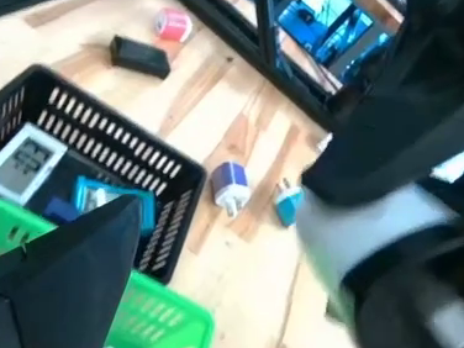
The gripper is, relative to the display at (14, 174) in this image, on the right.
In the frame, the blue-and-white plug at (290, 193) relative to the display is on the right.
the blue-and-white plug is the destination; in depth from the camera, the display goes farther
